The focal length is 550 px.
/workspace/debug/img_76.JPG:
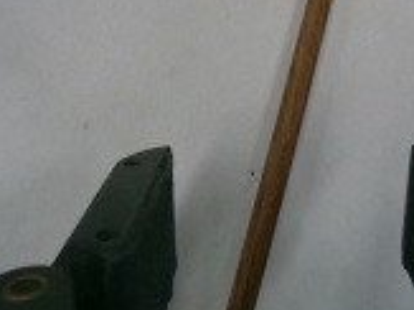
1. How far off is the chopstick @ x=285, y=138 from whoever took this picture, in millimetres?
about 135 millimeters
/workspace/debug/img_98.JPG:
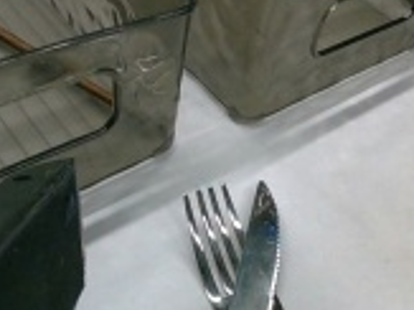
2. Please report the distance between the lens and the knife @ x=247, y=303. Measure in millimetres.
about 200 millimeters
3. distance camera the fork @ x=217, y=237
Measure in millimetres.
about 225 millimeters
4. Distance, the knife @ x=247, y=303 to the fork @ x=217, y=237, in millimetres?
about 33 millimeters
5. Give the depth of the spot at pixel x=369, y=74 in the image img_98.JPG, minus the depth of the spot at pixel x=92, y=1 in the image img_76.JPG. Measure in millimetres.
176 millimeters
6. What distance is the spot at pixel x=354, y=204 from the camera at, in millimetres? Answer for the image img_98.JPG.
about 246 millimeters
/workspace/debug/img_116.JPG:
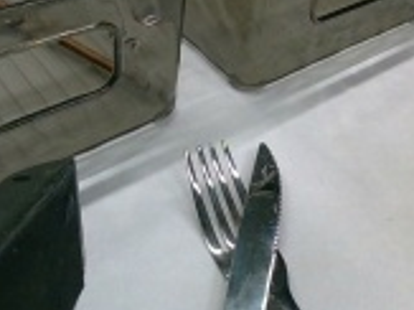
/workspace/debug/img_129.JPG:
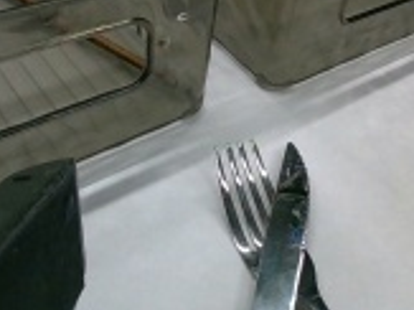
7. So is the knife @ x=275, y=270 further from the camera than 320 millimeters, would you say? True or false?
false
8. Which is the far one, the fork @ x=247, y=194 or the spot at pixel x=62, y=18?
the fork @ x=247, y=194
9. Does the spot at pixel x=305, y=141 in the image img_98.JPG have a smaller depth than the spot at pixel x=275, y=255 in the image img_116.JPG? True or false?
false
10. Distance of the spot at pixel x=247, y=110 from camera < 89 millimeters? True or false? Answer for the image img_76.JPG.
false
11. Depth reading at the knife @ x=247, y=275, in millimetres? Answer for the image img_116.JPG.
about 196 millimeters
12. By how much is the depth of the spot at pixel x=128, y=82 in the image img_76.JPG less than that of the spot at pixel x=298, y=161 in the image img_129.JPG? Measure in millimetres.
97 millimeters
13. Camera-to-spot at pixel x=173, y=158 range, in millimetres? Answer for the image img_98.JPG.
about 251 millimeters
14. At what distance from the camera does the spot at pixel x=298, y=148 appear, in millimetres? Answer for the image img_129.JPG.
about 246 millimeters
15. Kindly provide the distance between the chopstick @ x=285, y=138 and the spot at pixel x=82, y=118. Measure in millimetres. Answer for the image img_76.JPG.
about 49 millimeters
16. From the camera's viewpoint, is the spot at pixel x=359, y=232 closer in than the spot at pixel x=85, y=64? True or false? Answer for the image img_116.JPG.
true
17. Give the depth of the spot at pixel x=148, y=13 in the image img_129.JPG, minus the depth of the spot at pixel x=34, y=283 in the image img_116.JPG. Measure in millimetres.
113 millimeters
